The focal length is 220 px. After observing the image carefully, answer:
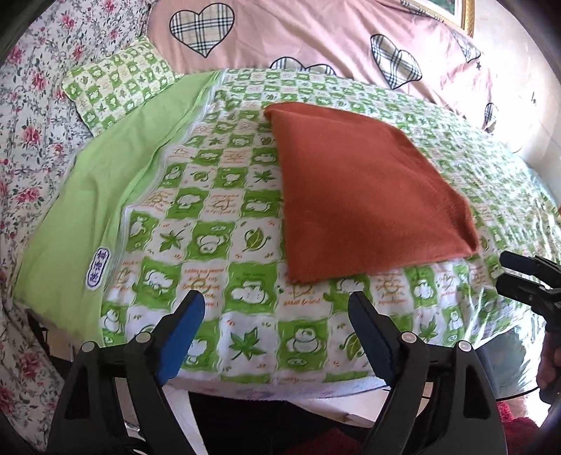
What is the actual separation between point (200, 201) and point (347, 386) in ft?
0.74

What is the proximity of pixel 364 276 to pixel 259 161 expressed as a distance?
0.647 feet

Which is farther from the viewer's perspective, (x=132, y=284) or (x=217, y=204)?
(x=217, y=204)

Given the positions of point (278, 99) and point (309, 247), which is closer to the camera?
point (309, 247)

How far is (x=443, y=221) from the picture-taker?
0.19m

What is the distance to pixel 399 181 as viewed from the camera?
214mm

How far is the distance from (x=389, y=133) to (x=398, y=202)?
16.8 cm

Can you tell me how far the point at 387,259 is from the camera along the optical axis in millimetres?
170

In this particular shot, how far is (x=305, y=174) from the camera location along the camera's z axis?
0.21m

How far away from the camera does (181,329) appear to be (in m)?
0.08

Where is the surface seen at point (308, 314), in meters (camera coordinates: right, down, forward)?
(0.025, 0.061, 0.156)

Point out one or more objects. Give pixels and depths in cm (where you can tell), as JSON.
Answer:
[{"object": "green-and-white checked blanket", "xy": [217, 223], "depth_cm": 20.4}, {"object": "plain green sheet", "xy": [105, 196], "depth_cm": 22.4}, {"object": "rust-orange fleece cloth", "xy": [364, 196], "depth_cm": 19.6}, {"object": "small matching checked pillow", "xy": [116, 83]}, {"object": "floral bedspread", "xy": [31, 133]}]

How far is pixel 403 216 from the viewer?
189 mm

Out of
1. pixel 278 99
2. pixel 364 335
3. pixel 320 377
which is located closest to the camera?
pixel 364 335

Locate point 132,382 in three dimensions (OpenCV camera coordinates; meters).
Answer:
(-0.045, 0.046, 0.045)

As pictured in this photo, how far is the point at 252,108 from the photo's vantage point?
381 mm

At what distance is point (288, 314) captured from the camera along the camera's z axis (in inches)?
6.13
